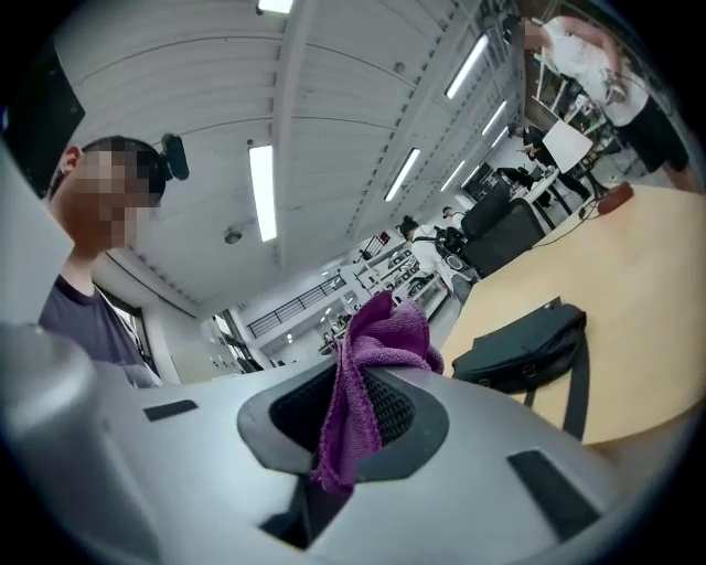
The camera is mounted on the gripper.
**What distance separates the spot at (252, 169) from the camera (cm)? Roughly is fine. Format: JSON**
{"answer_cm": 116}

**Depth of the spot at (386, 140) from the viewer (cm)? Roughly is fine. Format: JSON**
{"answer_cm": 225}

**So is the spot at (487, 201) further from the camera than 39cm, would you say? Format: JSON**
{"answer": true}

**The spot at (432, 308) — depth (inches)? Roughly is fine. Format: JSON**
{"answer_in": 141}

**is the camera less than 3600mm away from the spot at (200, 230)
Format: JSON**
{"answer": true}

